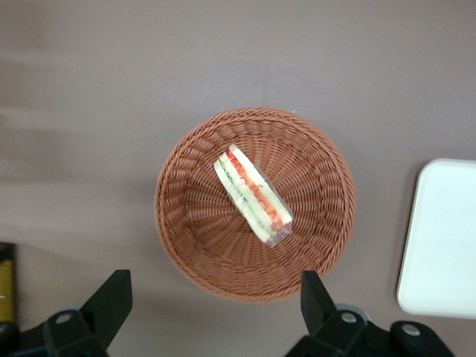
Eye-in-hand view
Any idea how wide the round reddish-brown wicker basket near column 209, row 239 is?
I'd estimate 0.29 meters.

